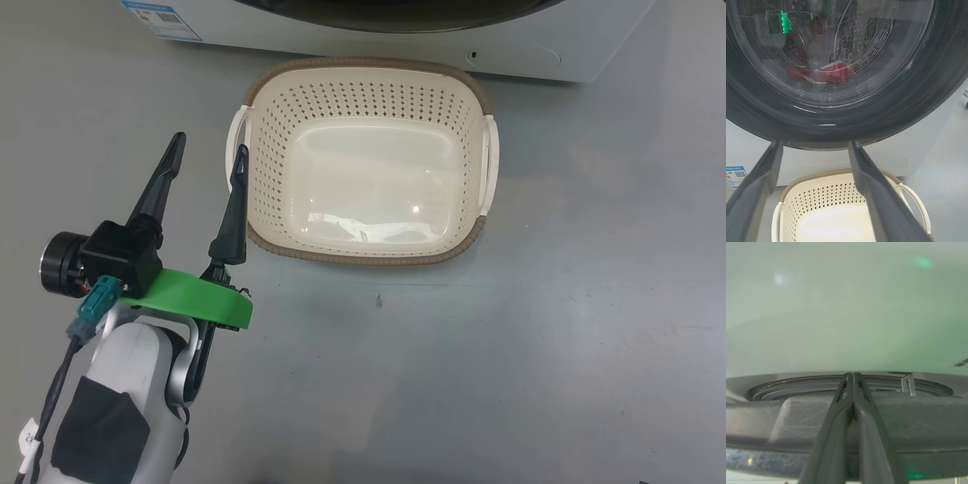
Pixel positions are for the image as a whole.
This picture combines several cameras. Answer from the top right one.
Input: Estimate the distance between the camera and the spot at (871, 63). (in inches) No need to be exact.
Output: Approx. 13 in.
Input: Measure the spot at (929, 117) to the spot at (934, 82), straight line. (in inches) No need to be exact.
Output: Approx. 5 in.
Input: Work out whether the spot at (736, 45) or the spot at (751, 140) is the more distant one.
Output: The spot at (751, 140).
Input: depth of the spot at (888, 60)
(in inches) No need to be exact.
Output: Approx. 13 in.
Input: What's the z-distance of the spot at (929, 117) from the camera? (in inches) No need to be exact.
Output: Approx. 15 in.
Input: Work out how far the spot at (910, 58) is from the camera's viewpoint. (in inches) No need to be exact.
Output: Approx. 12 in.
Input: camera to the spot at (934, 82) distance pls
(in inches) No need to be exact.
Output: Approx. 12 in.
